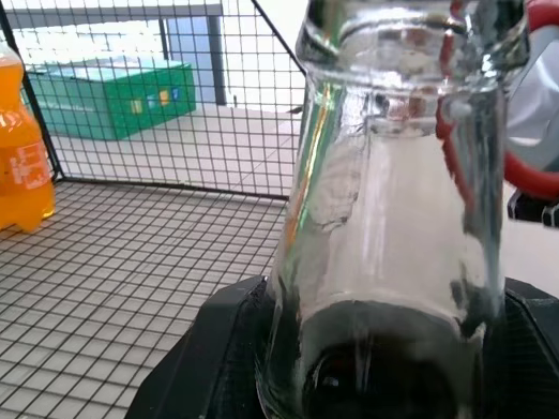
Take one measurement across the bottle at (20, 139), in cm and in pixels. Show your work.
Physical size ≈ 12.2 cm
Endpoints: (20, 61), (20, 227)
Size in pixels = 227 − 61 = 166 px
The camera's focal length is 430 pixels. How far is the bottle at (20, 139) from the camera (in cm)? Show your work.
Distance = focal length × physical size / size in pixels = 430 × 12.2 / 166 = 31.6 cm
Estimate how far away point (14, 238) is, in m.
0.325
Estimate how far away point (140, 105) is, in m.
0.537
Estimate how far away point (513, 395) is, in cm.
7.4
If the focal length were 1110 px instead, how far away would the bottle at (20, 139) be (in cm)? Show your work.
Distance = focal length × physical size / size in pixels = 1110 × 12.2 / 166 = 81.6 cm
